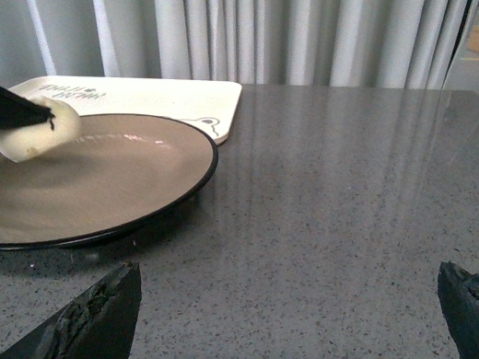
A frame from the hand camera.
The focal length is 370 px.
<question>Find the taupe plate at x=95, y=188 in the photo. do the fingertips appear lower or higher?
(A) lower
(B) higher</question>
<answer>(A)</answer>
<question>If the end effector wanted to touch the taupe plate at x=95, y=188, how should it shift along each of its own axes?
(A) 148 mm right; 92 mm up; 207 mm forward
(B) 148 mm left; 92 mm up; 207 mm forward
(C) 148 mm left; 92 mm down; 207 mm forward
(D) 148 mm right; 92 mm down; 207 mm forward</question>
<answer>(C)</answer>
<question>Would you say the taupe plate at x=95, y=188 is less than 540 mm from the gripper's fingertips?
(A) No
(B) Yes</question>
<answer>(B)</answer>
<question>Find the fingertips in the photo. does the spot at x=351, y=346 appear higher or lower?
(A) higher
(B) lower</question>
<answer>(B)</answer>
